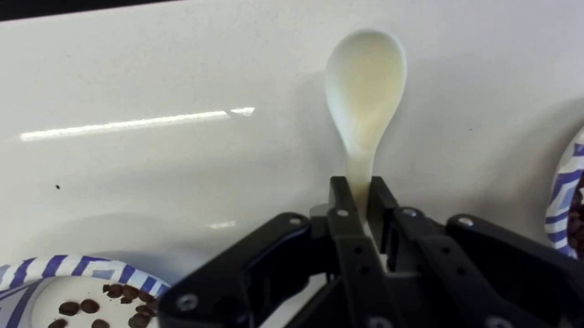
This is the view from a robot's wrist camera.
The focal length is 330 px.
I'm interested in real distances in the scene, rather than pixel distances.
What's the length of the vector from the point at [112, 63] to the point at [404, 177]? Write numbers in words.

One hundred sixty-four millimetres

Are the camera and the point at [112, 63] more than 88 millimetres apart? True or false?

True

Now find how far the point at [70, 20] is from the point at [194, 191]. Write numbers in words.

One hundred one millimetres

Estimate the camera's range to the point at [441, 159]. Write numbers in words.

One hundred eighty-seven millimetres

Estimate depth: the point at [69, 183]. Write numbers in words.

One hundred eighty-three millimetres

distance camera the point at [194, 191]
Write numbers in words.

One hundred eighty-seven millimetres

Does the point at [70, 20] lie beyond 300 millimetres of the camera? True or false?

False

